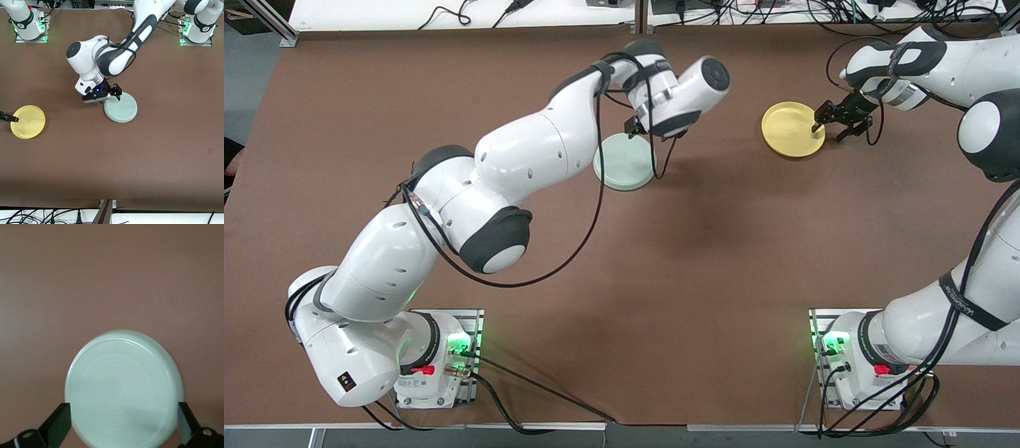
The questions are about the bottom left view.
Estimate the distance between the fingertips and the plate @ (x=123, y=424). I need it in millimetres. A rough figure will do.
112 millimeters
